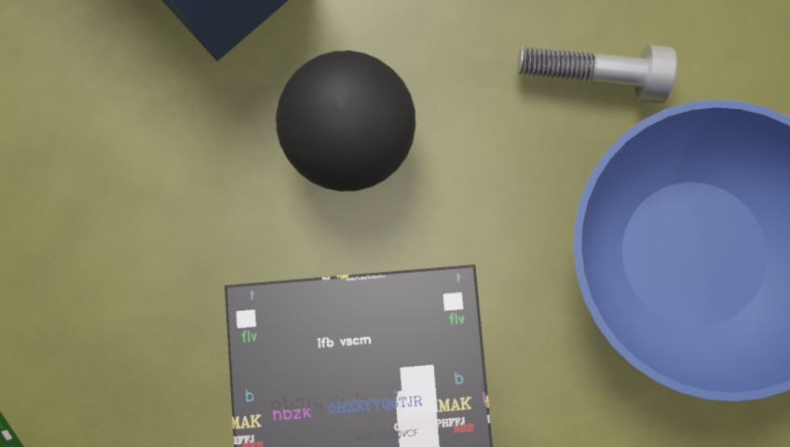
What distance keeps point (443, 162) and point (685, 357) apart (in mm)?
123

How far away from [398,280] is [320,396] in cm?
3.5

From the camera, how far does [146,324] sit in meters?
0.33

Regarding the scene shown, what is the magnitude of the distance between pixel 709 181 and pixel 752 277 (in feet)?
0.14

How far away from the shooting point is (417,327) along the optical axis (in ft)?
0.66

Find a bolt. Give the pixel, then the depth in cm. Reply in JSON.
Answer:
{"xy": [607, 69], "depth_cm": 32.0}

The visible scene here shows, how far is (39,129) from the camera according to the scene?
0.34 metres

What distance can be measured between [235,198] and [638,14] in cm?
18.8

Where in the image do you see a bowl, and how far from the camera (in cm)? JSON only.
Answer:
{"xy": [694, 249], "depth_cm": 32.5}

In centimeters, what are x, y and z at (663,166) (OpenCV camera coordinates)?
(10.9, -2.3, 32.3)

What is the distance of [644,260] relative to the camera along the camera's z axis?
1.064 ft

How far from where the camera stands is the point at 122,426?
32.2cm

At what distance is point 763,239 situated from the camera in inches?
12.80

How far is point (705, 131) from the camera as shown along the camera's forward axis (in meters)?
0.31

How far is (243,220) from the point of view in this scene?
33.1 centimetres

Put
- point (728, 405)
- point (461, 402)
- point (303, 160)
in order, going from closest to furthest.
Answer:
point (461, 402)
point (303, 160)
point (728, 405)

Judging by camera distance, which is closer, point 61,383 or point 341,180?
point 341,180

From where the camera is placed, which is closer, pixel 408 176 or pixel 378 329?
pixel 378 329

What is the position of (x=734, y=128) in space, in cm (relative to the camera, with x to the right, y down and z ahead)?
(13.2, -3.7, 31.1)
